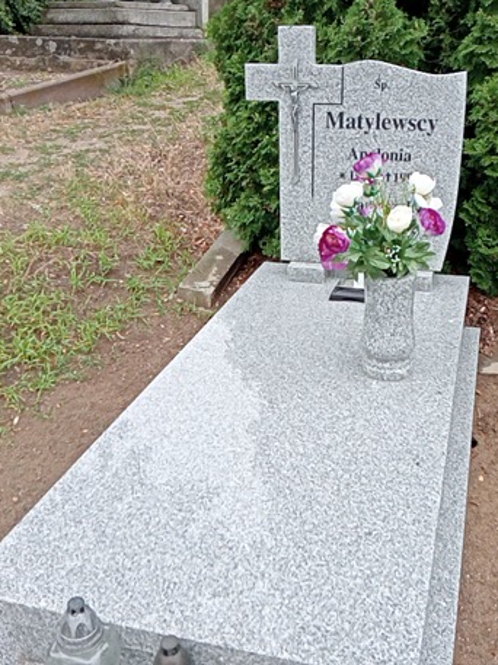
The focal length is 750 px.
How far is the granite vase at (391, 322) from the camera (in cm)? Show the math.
Edges: (390, 278), (390, 381)
Physical span ≈ 28.4 cm
Span in pixels = 381 - 278 = 103 px
Depth = focal length × physical span / span in pixels = 750 × 28.4 / 103 = 206.8 cm
